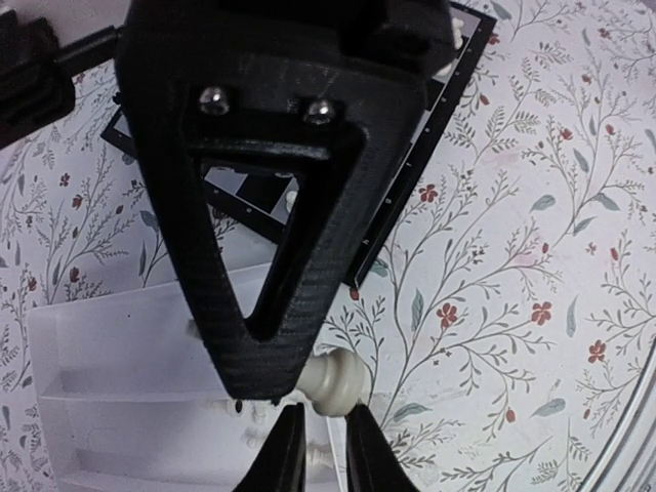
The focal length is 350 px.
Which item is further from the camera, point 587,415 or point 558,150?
point 558,150

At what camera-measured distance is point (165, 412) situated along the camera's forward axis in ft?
0.768

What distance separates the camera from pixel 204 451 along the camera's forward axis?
22.4 centimetres

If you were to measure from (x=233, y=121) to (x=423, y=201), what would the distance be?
0.666ft

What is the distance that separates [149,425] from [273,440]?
0.761 feet

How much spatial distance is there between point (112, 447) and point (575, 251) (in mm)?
419

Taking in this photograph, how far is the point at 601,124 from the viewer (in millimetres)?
238

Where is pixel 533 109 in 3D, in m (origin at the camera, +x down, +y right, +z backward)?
(-0.113, 0.179, -0.249)

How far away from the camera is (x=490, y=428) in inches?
8.08

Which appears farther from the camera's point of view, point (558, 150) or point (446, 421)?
point (558, 150)

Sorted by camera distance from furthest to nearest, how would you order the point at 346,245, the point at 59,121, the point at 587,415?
1. the point at 59,121
2. the point at 587,415
3. the point at 346,245

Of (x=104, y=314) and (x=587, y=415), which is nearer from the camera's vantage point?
(x=587, y=415)

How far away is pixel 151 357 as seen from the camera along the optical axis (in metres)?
0.245

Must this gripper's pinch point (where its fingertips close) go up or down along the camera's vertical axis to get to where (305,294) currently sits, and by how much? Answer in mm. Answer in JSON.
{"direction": "up", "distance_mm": 40}

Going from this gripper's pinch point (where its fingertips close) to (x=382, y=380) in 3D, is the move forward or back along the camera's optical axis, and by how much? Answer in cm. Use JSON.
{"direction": "forward", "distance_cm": 13.0}

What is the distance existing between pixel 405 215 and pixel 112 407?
0.952 ft

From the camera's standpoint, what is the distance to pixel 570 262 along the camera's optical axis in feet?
0.725

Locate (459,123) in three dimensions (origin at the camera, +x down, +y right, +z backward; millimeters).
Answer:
(-94, 107, -255)

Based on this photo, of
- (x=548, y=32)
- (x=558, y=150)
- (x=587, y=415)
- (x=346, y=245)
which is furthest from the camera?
(x=548, y=32)

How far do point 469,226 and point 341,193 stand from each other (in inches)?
7.66

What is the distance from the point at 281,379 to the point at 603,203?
0.289 m

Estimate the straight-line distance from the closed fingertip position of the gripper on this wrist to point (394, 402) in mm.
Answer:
146

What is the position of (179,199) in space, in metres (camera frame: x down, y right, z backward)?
(-0.008, -0.027, -0.062)

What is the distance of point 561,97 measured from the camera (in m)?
0.248

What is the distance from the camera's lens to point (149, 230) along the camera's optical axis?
270 millimetres

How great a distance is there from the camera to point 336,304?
9.39 inches

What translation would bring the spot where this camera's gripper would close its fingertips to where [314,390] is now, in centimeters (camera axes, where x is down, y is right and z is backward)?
(-1.3, -0.3, 0.7)
